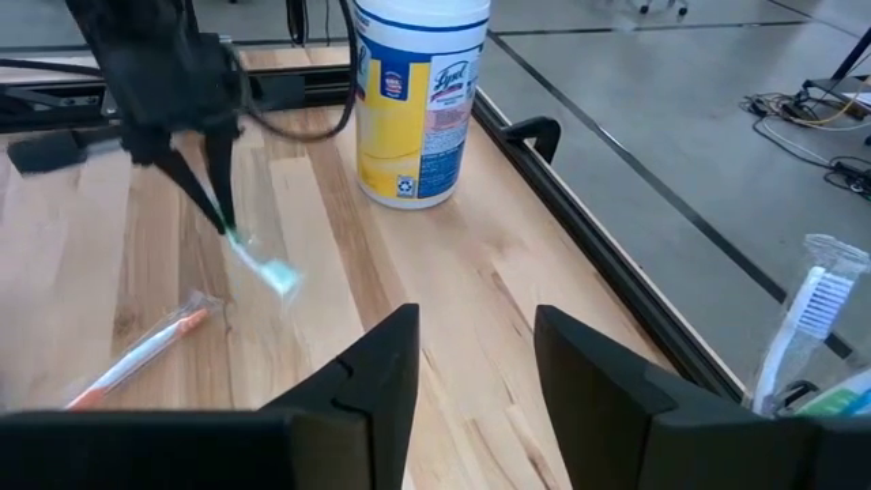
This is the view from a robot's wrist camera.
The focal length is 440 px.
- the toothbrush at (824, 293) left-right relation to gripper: Right
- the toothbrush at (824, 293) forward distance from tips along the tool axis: 3 in
